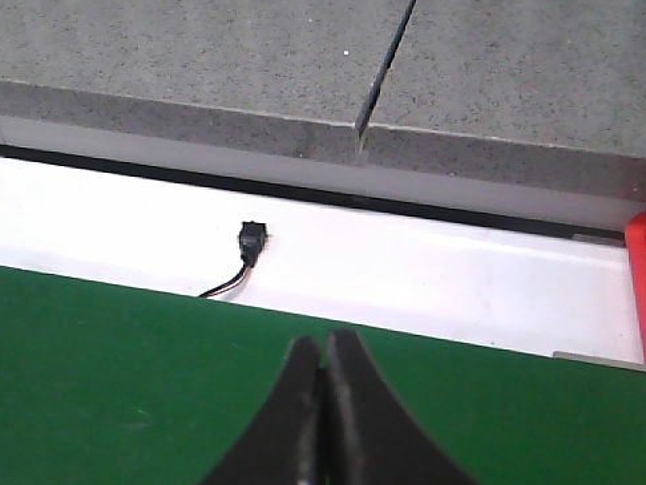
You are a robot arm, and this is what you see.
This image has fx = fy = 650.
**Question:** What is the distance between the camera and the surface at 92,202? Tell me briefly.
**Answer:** The depth is 59.0 centimeters.

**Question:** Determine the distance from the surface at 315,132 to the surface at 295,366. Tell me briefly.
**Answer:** Estimated: 41.9 centimeters.

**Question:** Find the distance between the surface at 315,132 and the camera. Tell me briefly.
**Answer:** Roughly 50.8 centimeters from the viewpoint.

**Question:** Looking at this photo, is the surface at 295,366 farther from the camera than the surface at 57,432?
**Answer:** no

